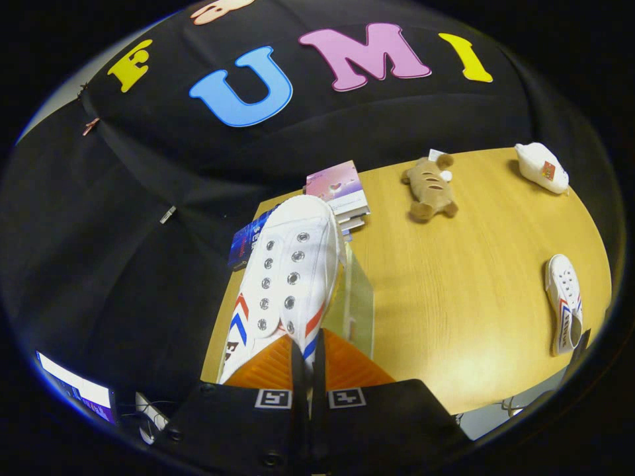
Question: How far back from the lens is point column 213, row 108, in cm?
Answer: ~56.9 centimeters

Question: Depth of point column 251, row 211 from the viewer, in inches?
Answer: ~41.2 inches

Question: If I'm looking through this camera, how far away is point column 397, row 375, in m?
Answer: ~0.291 meters

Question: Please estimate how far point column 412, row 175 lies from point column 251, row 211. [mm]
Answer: ~779 millimeters

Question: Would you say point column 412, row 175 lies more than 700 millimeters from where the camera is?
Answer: no

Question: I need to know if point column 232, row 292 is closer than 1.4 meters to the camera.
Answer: yes

